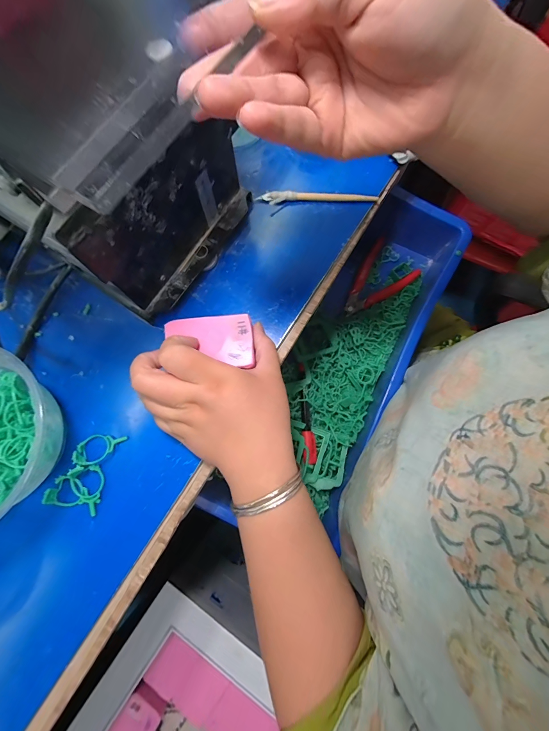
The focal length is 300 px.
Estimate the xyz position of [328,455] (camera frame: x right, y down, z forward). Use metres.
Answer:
(0.066, 0.110, 0.372)

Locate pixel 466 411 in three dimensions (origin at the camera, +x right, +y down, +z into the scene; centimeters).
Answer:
(12.7, 3.0, 20.1)

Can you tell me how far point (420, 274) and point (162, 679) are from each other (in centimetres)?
62.2

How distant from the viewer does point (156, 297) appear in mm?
271

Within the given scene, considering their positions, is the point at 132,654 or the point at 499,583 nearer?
the point at 499,583

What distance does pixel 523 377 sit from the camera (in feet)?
0.606

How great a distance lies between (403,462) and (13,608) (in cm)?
36.5

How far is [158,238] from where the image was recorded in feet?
0.756

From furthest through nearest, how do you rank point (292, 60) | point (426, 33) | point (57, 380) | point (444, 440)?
1. point (57, 380)
2. point (444, 440)
3. point (292, 60)
4. point (426, 33)

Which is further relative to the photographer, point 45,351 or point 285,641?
point 45,351

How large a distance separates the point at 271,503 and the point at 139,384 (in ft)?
0.416

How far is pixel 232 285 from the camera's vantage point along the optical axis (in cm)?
28.8

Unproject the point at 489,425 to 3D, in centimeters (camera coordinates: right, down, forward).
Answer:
(13.5, 3.8, 19.0)

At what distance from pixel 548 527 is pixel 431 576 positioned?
0.201ft

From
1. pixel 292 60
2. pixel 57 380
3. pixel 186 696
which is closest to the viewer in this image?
pixel 292 60

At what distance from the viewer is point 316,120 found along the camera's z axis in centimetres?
15.4

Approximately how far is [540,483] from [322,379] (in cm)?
24.5

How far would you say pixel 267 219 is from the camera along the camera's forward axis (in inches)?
11.95

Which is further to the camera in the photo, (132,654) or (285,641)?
(132,654)

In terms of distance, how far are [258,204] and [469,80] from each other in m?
0.199

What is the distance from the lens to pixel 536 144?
0.184 metres

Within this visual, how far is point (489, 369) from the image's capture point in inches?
7.83

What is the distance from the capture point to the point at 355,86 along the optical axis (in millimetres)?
150
